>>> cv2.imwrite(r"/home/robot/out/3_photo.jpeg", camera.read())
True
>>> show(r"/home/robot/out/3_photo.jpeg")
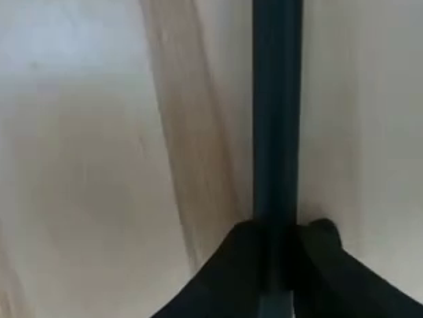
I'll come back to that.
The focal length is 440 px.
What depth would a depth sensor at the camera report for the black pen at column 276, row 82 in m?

around 0.069m

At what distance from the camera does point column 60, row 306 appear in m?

around 0.094m

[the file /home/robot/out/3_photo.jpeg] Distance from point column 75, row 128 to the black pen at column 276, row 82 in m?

around 0.035m

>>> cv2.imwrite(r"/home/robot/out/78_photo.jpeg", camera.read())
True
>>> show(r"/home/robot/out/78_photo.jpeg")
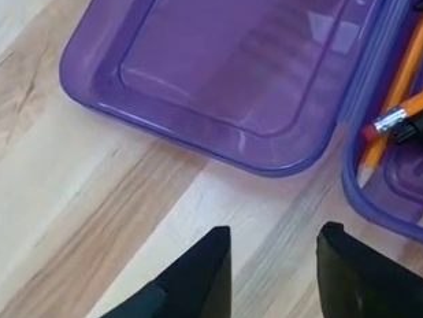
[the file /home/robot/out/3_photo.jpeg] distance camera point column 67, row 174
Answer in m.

around 0.080m

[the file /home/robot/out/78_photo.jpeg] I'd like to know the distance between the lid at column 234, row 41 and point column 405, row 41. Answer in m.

around 0.084m

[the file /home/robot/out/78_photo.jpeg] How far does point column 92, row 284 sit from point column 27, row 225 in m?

around 0.045m

